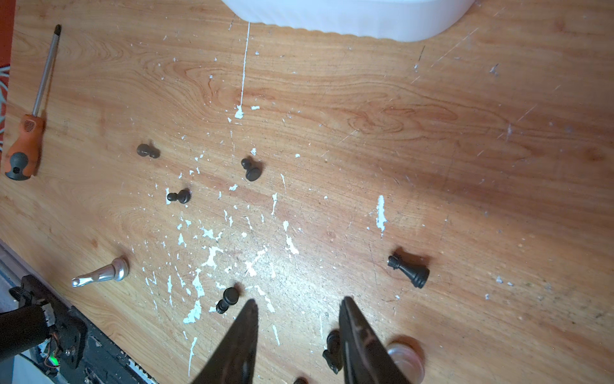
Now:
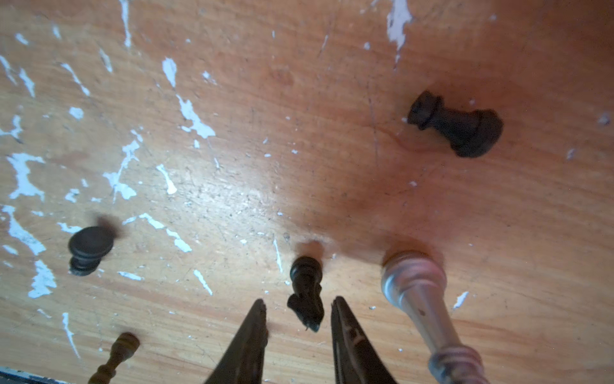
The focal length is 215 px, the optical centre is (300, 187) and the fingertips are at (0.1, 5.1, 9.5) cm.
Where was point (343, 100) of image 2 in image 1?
[357, 248]
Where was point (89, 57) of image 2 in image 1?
[256, 216]
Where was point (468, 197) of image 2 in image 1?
[432, 312]
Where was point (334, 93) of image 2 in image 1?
[354, 244]
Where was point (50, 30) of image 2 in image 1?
[246, 205]
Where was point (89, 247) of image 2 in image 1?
[230, 297]
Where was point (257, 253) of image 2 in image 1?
[309, 322]
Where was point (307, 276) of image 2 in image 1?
[336, 342]
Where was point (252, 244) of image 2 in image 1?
[307, 316]
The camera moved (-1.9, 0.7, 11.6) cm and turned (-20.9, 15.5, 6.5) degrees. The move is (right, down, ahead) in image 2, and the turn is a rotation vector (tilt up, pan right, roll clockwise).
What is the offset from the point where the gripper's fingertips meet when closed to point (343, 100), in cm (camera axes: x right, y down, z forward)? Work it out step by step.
In image 1: (357, 248)
Lens distortion: small, but non-square pixels can throw off triangulation
Depth by eye ≈ 8.8 cm
Right of the camera ≈ 1.8 cm
Down from the camera ≈ -3.3 cm
From the fingertips = (right, down, depth) - fingertips = (1.8, -3.3, 8.8) - (0.1, 5.1, 9.5) = (1.7, -8.4, -0.7) cm
Between the fingers? no
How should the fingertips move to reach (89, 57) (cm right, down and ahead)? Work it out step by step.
In image 1: (256, 216)
Lens distortion: small
With the camera's turn undone = (256, 216) rotated by (20.9, -15.5, -6.5) degrees = (188, 144)
Parallax in x = 188 - 89 = 99 px
Pixels from centre = 188 - 300 = -112 px
Depth = (focal length × move right - pixels from centre × move ahead) / parallax = (215 × (-1.9) - (-112) × 11.6) / 99 = (-408.5 - (-1299.2)) / 99 = 890.7 / 99 = 9.0 cm
Right of the camera ≈ -8.9 cm
Down from the camera ≈ -5.1 cm
From the fingertips = (right, down, depth) - fingertips = (-8.9, -5.1, 9.0) - (0.1, 5.1, 9.5) = (-9.0, -10.2, -0.5) cm
Between the fingers? no
